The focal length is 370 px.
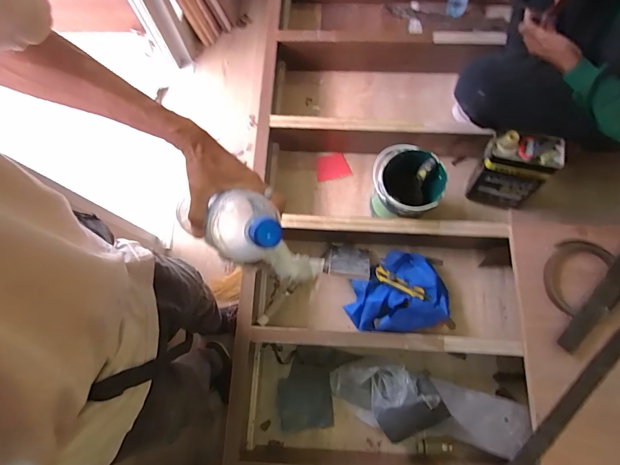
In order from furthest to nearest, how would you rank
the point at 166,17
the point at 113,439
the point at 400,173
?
the point at 166,17, the point at 400,173, the point at 113,439

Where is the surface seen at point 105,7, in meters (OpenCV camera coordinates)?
(-0.856, -0.941, 1.570)

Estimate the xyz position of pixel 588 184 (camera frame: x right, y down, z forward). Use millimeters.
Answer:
(873, -150, 1176)

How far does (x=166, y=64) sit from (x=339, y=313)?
1253 millimetres

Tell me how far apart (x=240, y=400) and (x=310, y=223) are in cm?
48.6

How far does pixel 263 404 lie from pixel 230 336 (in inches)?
14.31

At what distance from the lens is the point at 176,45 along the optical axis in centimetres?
145.0

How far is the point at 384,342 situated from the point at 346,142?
59.7 cm

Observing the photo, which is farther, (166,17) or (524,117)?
(166,17)

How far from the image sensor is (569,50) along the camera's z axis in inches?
32.41

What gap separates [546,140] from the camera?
96.3 cm

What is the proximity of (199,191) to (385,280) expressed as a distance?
73.0 cm

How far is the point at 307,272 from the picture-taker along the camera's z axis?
47.8 cm

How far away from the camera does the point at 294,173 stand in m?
1.19

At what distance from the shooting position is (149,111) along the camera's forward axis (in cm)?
40.3

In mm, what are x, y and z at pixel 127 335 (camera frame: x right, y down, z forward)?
(-215, 121, 441)

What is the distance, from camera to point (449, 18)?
132.6 cm

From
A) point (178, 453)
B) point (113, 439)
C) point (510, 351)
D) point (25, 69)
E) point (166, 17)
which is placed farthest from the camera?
point (166, 17)

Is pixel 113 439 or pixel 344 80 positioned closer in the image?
pixel 113 439

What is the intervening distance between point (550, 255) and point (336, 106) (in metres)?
0.79

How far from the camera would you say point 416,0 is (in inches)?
51.87

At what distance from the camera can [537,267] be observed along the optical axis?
3.085 feet

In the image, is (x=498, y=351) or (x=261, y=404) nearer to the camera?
(x=498, y=351)
